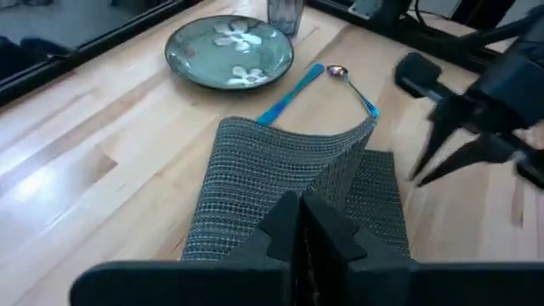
Operator: Point (329, 206) — depth (millimeters)? Leave out the unit.
Robot: 90
Operator: Going by depth from the camera, is point (218, 118) the nearer one relative to point (83, 190)? (yes/no)
Robot: no
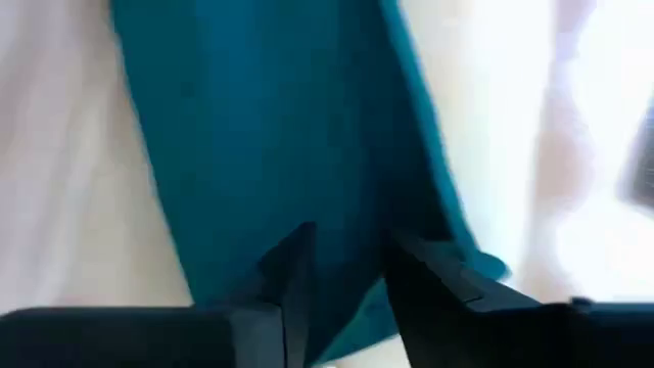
Operator: Point (78, 32) — depth (millimeters)? Leave out the unit.
Robot: 137
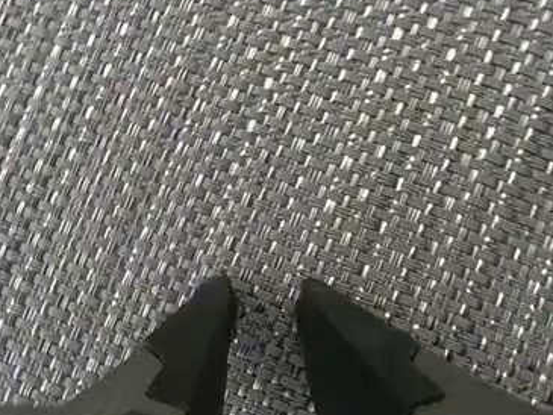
Operator: Point (24, 50) — depth (millimeters)? Leave out the unit.
Robot: 111
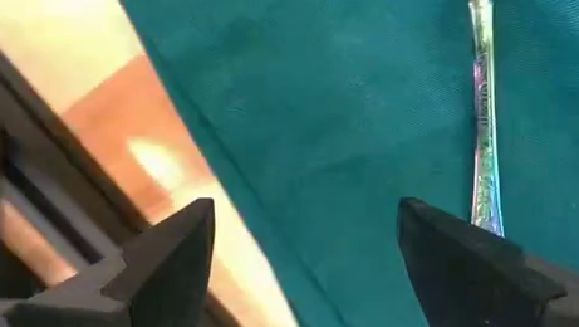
Operator: Point (329, 0) — depth (millimeters)? Leave out the unit.
Robot: 113
